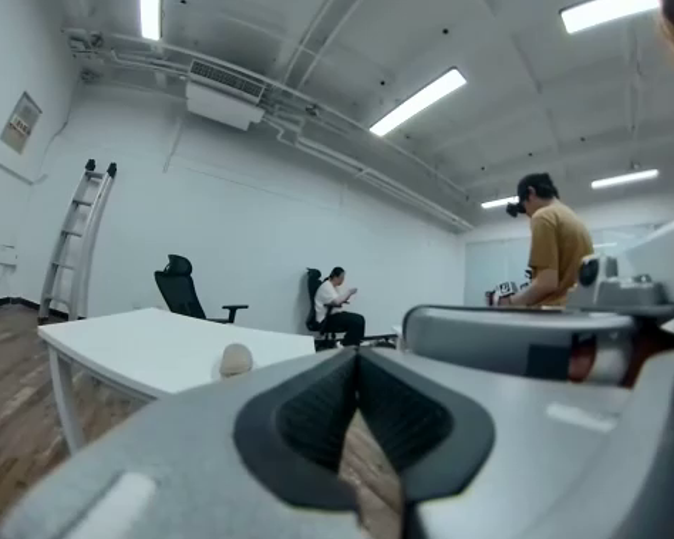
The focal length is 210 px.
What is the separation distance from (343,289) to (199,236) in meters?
2.094

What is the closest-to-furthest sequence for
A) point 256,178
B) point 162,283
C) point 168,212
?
point 162,283 → point 168,212 → point 256,178

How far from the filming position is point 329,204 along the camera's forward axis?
3151 mm

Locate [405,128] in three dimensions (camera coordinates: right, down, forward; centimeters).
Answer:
(111.3, -226.9, 290.9)

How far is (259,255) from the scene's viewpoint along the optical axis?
8.784ft

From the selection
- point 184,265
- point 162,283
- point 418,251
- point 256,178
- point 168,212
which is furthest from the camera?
point 418,251

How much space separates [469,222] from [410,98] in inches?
154.70

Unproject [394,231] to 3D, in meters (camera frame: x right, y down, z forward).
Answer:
(1.062, -0.700, 3.798)

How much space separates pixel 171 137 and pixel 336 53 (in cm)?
225.0

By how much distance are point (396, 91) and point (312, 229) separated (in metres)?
2.245

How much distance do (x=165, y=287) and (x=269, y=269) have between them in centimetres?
144.3

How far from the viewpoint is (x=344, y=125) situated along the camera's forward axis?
260.9cm

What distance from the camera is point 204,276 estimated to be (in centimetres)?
235.6

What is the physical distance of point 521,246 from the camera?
351.5 cm

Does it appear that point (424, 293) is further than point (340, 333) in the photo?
Yes

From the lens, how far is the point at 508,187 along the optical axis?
11.741 ft

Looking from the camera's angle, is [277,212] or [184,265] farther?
[277,212]

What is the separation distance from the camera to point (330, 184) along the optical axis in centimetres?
315.5

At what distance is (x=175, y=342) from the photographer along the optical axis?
0.620 metres

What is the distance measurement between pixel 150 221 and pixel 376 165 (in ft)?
10.722

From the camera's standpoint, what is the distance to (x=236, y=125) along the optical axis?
222.8 centimetres

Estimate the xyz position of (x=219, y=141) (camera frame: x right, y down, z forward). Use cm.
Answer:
(-158.0, -164.4, 233.2)
